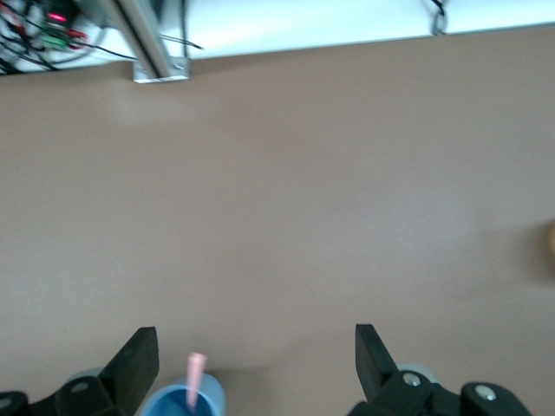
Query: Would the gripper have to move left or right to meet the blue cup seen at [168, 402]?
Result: Left.
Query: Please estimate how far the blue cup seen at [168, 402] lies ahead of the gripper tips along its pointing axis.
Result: 19.6 centimeters.
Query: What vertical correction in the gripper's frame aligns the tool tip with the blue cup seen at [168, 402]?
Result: Down: 18.4 centimeters.
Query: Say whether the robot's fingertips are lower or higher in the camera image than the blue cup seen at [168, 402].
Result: Higher.
